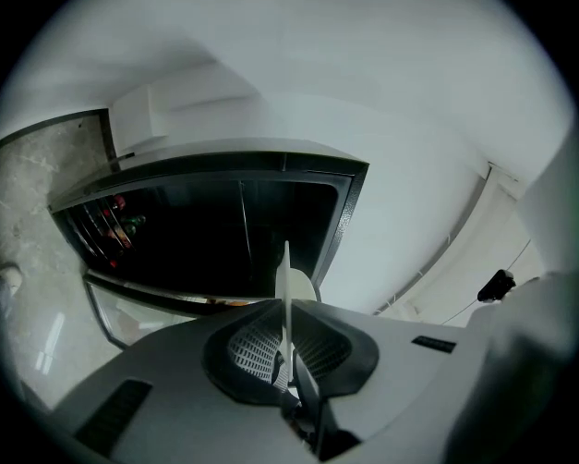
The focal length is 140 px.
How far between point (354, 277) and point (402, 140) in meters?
1.104

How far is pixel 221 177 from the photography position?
0.482 ft

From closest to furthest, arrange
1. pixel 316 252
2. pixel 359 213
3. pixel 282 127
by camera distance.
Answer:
1. pixel 316 252
2. pixel 282 127
3. pixel 359 213

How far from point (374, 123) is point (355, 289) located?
1439 millimetres

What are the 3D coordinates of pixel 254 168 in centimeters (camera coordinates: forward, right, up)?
(14.5, -3.9, 7.1)

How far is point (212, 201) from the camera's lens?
1.621 feet

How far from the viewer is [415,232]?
88.7cm

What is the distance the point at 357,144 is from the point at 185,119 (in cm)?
73.5

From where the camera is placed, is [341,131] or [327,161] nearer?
[327,161]

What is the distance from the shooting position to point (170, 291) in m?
0.321

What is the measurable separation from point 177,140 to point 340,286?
1.551 m

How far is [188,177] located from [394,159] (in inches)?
32.55

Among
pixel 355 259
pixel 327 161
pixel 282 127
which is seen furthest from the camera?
pixel 355 259

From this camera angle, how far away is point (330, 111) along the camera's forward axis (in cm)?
43.3

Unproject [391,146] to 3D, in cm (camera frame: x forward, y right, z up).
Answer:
(51.5, 48.5, 40.9)

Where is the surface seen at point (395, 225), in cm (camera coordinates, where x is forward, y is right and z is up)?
(82.6, 73.4, 4.2)

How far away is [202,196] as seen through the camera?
0.478 meters

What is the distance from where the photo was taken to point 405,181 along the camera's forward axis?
0.629 meters

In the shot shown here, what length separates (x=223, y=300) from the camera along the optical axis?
34.3cm

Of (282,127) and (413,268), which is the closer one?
(282,127)

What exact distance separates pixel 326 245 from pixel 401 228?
971 mm

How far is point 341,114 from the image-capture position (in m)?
0.439
